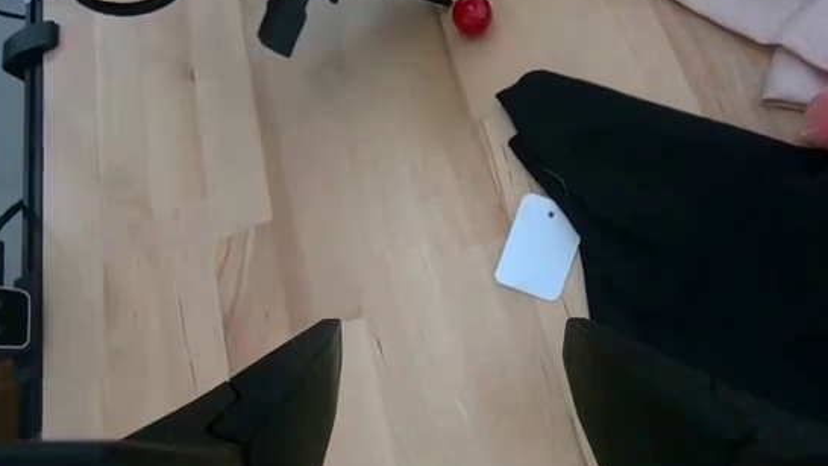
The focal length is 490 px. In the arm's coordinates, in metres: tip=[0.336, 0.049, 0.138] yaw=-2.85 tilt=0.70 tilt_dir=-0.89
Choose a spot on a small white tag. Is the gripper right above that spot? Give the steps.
Small white tag: pixel (539, 248)
Going straight down, the gripper lands at: (528, 373)
Offset right in the image: about 0.010 m
Offset up in the image: about 0.064 m
Image right, in the arm's axes = (cos(yaw), sin(yaw)) = (cos(-2.85), sin(-2.85)) = (-0.958, -0.287)
Image up, in the arm's axes = (-sin(yaw), cos(yaw)) = (0.287, -0.958)
Move = offset right * image right + offset up * image up = 0.010 * (-0.958, -0.287) + 0.064 * (0.287, -0.958) = (0.009, -0.064) m
Target = tip + move = (0.336, 0.049) + (0.009, -0.064) = (0.345, -0.015) m
Length of the move = sqrt(0.009^2 + (-0.064)^2) = 0.065 m
Lined up (within 0.02 m)? 0.065 >= 0.02, so no
